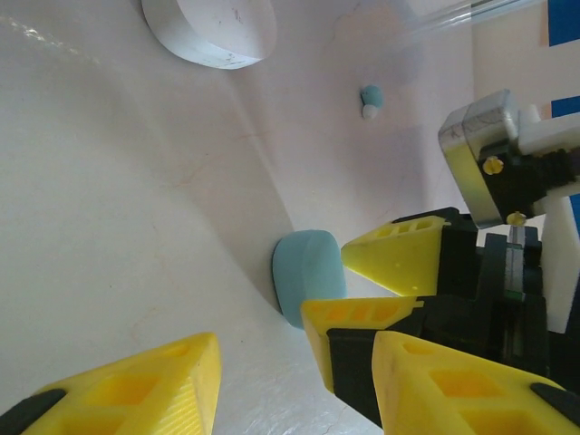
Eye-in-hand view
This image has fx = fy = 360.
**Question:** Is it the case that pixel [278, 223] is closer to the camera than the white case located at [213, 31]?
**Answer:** No

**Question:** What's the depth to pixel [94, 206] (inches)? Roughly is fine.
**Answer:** Approximately 5 inches

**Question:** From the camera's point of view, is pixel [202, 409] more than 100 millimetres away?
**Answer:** No

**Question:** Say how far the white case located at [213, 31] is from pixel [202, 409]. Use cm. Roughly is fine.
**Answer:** Approximately 13 centimetres

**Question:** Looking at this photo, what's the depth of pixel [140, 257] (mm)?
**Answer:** Approximately 135 millimetres

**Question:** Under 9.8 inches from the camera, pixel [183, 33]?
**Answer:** Yes

